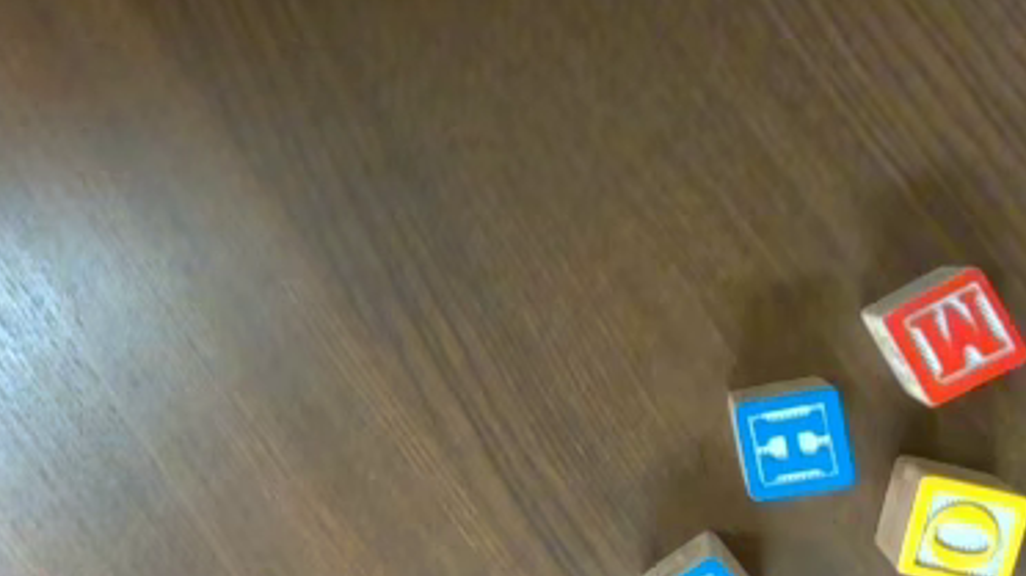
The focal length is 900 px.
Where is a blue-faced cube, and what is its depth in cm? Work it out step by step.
Pixel: (790, 423)
Edges: (784, 385), (802, 494)
Apparent size = √((802 - 784)² + (494 - 385)²) = 110 px
Actual size ≈ 3.3 cm
Depth = focal length × actual size / apparent size = 900 × 3.3 / 110 = 27.0 cm
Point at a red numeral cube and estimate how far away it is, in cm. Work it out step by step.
Pixel: (941, 329)
Edges: (917, 283), (974, 386)
Apparent size = √((974 - 917)² + (386 - 283)²) = 118 px
Actual size ≈ 3.3 cm
Depth = focal length × actual size / apparent size = 900 × 3.3 / 118 = 25.2 cm
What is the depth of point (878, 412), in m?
0.285
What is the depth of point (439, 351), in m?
0.316
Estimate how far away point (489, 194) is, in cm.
30.7
